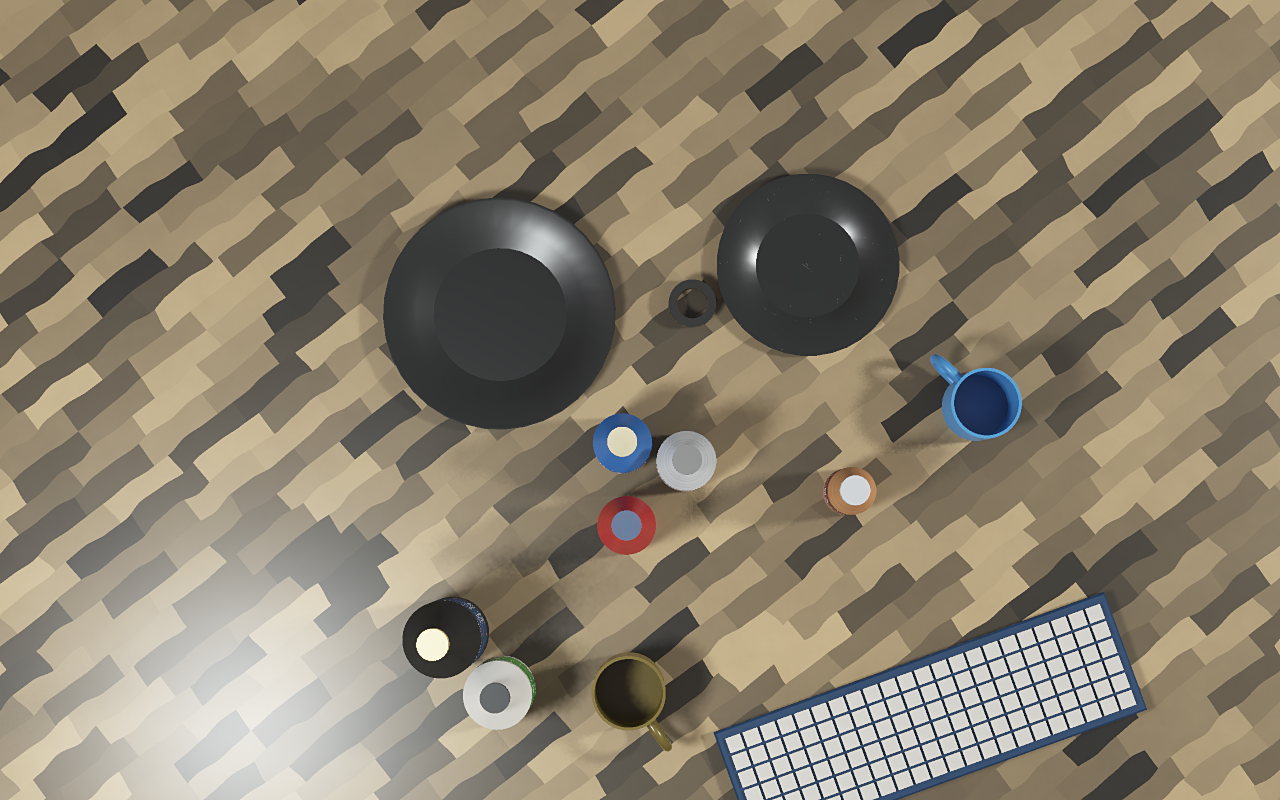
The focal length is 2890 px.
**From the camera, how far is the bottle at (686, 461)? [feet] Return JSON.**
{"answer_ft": 9.5}

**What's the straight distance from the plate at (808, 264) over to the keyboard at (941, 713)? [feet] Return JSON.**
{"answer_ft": 1.6}

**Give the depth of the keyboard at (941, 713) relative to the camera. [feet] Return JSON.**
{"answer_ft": 9.9}

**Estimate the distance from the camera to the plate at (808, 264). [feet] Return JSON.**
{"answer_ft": 10.0}

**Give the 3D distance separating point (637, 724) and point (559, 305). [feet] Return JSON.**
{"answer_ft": 1.5}

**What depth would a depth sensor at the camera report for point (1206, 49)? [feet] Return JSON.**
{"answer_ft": 10.0}

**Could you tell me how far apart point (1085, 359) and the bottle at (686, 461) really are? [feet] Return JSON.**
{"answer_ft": 1.5}

